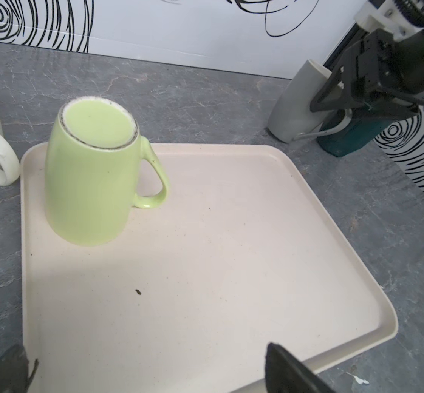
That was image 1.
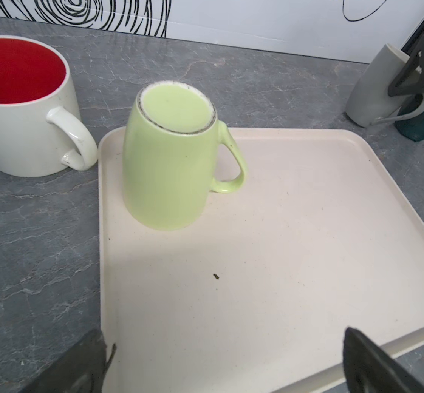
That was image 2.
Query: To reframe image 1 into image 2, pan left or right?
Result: left
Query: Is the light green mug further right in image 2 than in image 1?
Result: yes
